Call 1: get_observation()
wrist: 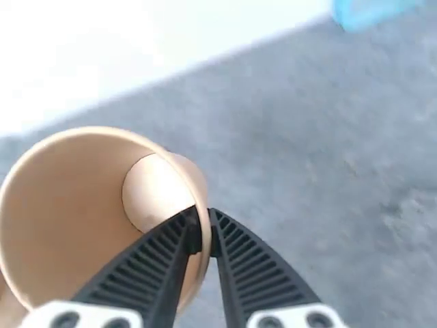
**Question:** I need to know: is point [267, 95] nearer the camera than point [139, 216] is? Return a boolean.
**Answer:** False

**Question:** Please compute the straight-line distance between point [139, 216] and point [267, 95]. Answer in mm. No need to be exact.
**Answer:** ~246 mm.

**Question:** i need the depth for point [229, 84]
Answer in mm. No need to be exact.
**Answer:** ~399 mm.

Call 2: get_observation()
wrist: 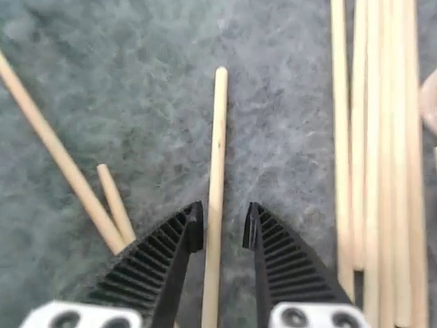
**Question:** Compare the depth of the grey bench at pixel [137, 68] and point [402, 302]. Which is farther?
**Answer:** The grey bench at pixel [137, 68].

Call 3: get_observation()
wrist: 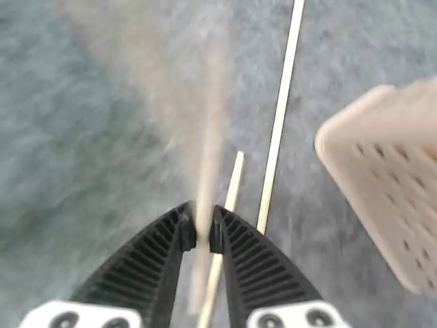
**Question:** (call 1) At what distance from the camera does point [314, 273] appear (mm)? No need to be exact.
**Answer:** ~303 mm.

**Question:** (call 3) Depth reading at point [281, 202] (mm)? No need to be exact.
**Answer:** ~198 mm.

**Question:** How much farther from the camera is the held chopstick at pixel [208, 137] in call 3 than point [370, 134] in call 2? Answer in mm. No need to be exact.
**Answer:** 57 mm.

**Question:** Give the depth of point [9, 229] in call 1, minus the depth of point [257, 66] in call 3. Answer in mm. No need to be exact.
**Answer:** -64 mm.

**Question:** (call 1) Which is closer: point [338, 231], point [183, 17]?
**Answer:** Point [338, 231].

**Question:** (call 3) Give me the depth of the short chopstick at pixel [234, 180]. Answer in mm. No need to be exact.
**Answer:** ~198 mm.

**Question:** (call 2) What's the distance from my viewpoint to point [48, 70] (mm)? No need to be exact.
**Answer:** ~152 mm.

